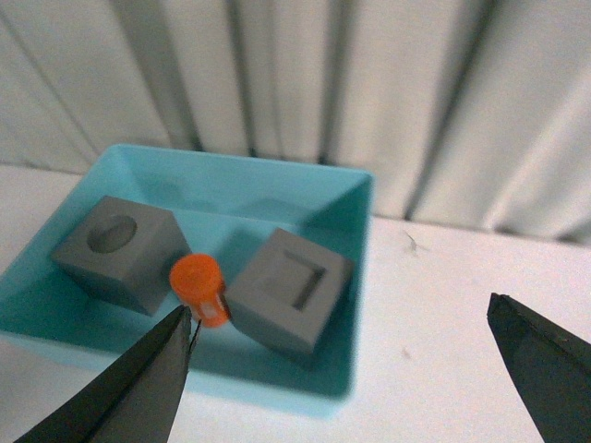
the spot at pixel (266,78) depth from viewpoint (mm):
339
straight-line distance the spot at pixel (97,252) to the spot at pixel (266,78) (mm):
237
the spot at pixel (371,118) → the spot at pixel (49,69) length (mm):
344
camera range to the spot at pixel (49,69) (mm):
389
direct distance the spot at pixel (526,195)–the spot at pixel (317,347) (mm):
295
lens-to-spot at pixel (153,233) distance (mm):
373
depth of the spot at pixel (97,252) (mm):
365
